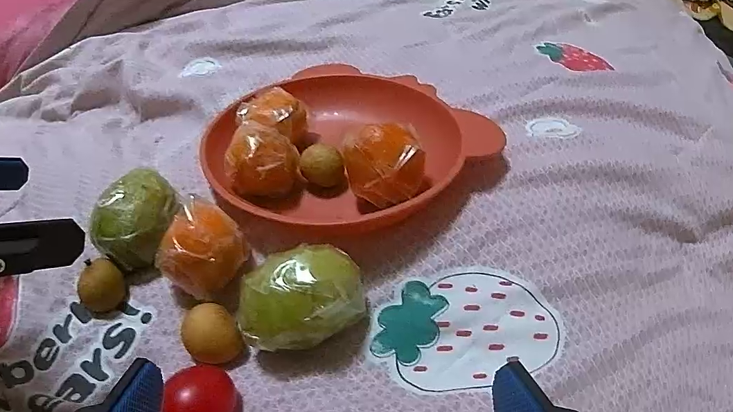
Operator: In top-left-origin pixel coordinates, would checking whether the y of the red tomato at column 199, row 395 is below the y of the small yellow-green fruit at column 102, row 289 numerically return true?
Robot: No
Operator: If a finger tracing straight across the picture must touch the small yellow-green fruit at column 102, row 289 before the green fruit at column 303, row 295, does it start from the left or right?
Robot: Left
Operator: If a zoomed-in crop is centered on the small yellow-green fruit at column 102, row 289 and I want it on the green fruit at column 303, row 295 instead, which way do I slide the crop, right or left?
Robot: Right
